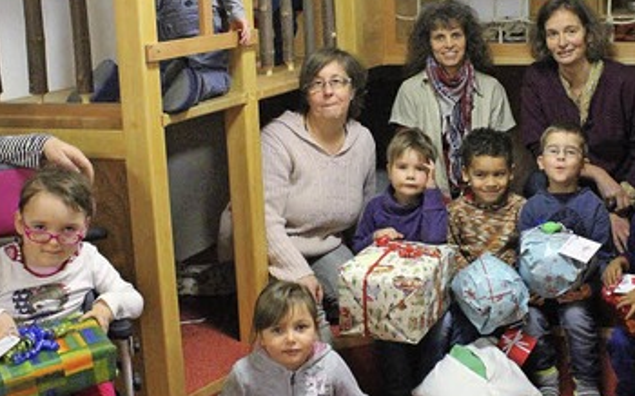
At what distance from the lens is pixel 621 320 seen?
3.40m

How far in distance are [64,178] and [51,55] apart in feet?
5.49

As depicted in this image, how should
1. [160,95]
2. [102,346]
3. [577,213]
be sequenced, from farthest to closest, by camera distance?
[577,213], [160,95], [102,346]

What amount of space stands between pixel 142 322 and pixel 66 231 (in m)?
0.48

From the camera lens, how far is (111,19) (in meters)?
4.43

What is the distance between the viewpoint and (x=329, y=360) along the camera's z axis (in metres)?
2.99

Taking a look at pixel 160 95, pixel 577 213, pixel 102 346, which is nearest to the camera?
pixel 102 346

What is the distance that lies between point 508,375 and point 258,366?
0.78 meters

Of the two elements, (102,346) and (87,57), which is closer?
(102,346)

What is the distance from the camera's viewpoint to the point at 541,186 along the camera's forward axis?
3733mm

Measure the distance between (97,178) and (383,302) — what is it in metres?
0.88

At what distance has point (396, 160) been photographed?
3568 mm

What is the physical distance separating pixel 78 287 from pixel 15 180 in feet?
0.99

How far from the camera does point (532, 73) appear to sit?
4086mm

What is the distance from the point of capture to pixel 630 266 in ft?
11.7

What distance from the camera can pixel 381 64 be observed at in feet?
15.3

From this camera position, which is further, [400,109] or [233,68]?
[400,109]

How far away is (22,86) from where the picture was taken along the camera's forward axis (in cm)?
395

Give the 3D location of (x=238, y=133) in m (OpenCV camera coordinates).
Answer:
(-0.24, -0.20, 3.47)

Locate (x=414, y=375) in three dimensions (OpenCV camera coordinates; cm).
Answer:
(30, 54, 352)

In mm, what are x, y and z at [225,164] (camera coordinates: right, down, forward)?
(-296, -109, 3699)

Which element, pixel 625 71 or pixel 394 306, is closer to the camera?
pixel 394 306

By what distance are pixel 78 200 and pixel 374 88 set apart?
247cm
